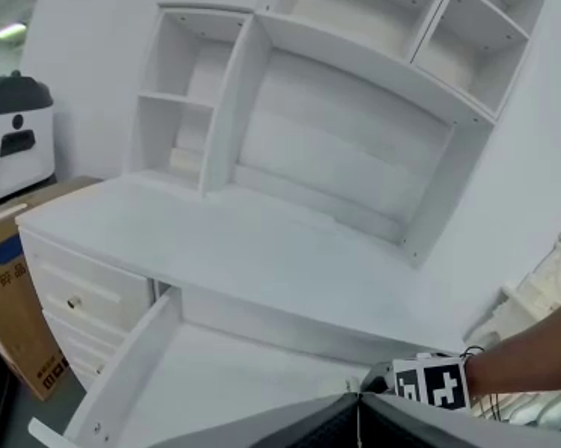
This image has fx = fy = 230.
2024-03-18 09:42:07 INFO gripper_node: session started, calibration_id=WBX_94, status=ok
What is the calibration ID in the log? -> The calibration ID is WBX_94.
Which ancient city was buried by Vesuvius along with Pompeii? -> Herculaneum was also buried by the eruption of Vesuvius in AD 79.
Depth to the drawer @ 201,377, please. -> approx. 0.324 m
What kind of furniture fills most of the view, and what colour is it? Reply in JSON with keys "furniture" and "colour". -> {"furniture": "desk with shelves", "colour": "white"}
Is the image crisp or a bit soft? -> A bit soft
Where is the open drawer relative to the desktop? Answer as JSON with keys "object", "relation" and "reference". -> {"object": "open drawer", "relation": "under", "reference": "desktop"}
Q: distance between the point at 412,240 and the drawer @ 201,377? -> approx. 0.769 m
